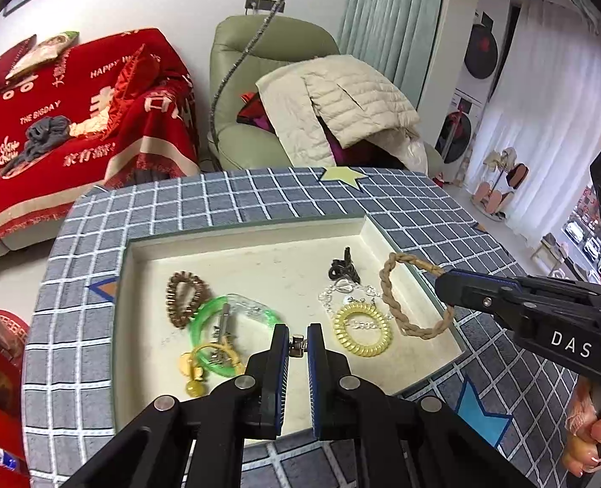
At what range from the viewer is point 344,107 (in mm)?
649

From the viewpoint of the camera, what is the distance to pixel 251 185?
41.3 centimetres

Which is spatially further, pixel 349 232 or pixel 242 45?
pixel 242 45

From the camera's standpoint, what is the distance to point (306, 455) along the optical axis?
145 mm

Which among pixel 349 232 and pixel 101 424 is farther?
pixel 349 232

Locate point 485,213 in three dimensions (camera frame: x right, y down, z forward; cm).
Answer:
(167.1, -30.7, 192.8)

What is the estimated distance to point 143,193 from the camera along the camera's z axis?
14.09 inches

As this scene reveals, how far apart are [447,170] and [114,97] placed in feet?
7.989

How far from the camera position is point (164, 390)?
16.1 cm

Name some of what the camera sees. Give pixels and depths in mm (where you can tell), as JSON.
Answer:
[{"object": "tray", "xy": [249, 233], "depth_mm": 289}, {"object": "small metal clasp", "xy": [297, 348]}]

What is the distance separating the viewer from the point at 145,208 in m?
0.335

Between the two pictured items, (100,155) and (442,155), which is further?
(442,155)

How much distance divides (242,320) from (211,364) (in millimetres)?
57

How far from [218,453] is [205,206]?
1.132 feet

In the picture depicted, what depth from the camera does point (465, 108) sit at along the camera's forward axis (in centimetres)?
160.6

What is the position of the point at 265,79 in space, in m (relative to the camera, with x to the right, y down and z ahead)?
(-0.122, -0.585, 0.789)

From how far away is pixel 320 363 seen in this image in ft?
0.287

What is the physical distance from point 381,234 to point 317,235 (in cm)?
8.0
